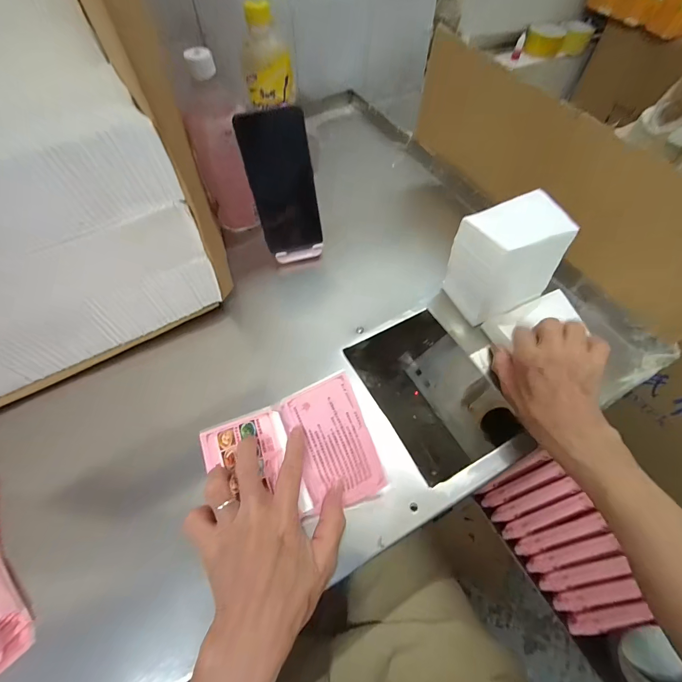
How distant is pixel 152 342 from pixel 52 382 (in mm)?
105

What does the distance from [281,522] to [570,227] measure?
1.285ft

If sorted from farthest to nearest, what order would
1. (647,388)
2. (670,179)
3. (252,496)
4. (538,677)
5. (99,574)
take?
(538,677), (99,574), (647,388), (670,179), (252,496)

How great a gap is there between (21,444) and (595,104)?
55.90 inches

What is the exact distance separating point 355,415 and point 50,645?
662 millimetres

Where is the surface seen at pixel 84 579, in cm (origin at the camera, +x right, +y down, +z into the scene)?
(-43.8, 40.8, 57.1)

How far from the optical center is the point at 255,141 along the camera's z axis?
36.4cm

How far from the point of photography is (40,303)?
0.31 m

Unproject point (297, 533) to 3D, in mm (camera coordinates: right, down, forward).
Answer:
(-35, 153, 267)

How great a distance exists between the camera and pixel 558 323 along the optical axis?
0.33 metres

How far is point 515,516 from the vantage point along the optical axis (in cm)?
37.8

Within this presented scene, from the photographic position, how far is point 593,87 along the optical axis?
0.90 metres

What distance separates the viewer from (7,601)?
0.26 metres

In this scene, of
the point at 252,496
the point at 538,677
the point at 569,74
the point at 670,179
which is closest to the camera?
the point at 252,496

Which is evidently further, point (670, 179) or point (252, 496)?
point (670, 179)

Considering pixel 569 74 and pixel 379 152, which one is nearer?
pixel 379 152

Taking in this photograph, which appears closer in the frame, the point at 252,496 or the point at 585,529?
the point at 252,496

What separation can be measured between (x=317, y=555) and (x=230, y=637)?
0.242ft

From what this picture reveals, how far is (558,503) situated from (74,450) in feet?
2.14

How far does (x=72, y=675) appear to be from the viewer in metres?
0.55

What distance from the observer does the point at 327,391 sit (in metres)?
0.35

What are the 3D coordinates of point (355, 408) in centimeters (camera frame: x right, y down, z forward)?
(1.5, 6.8, 33.5)

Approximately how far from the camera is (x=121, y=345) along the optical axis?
38.5 centimetres
